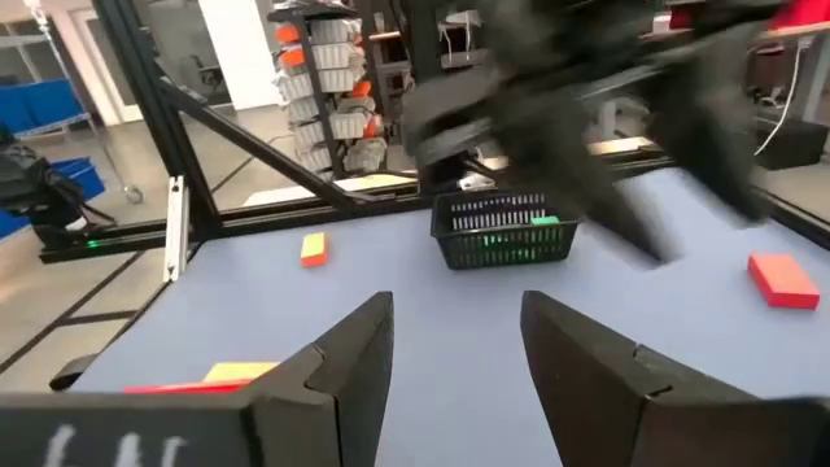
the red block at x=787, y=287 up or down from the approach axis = down
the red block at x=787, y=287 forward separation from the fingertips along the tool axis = 20.0 centimeters
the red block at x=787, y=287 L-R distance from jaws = right: 28.5 centimeters
